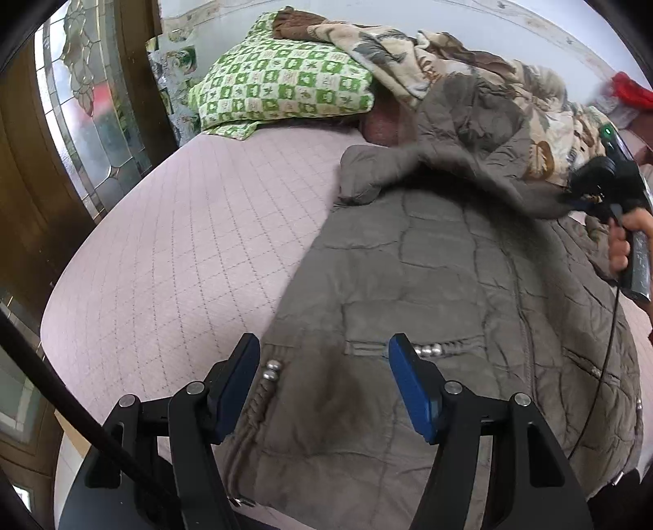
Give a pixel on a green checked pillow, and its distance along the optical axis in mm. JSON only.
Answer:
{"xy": [282, 82], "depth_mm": 452}

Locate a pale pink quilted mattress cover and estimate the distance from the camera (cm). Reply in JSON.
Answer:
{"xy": [184, 253], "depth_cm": 31.7}

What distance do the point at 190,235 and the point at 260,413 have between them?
0.952 feet

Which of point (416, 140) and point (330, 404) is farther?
point (416, 140)

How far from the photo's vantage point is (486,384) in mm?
164

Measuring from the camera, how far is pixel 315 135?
0.56 m

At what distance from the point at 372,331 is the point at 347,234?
12.0cm

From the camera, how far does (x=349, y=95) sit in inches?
17.36

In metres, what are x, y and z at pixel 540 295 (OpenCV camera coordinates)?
(0.265, 0.028, 0.225)

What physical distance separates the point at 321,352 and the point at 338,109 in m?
0.53

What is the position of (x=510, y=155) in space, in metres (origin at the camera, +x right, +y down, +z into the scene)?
(0.402, -0.254, 0.391)

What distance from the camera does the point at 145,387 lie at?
195 mm

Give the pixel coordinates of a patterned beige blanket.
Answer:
(412, 57)

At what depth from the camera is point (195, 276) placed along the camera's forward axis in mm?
289

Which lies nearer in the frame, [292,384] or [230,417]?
[230,417]

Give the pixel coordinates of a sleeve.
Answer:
(449, 163)

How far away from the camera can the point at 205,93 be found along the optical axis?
0.52m

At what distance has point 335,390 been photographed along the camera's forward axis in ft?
0.56

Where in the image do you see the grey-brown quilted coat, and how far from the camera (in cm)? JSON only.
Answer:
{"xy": [429, 285], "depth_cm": 23.7}

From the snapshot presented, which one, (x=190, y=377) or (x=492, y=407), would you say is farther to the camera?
(x=190, y=377)

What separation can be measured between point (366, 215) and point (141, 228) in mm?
395

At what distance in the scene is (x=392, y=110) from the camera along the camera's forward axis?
1.682 ft
